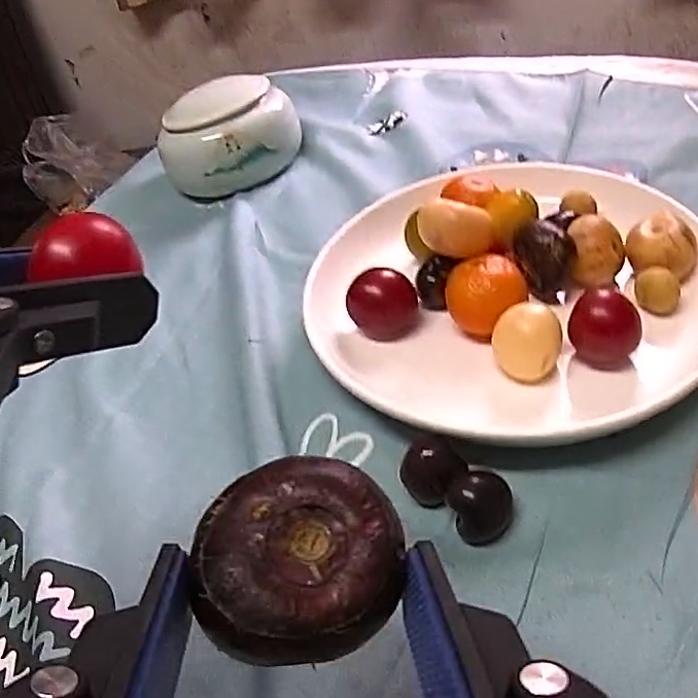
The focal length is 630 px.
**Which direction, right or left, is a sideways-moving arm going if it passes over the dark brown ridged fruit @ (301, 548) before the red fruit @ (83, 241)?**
Left.

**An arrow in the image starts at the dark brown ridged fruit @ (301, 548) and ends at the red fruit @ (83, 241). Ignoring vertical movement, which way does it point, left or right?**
Left.

